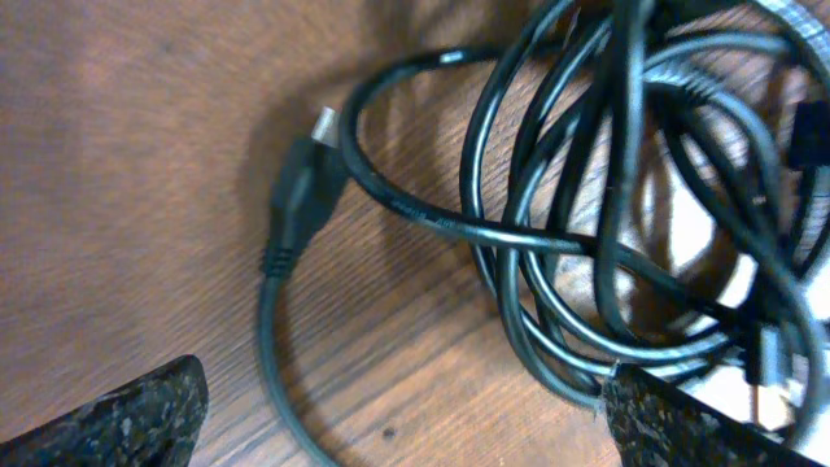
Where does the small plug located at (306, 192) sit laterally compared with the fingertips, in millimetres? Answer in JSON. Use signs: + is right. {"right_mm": -32}
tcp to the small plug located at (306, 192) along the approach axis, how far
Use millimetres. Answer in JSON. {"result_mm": 47}
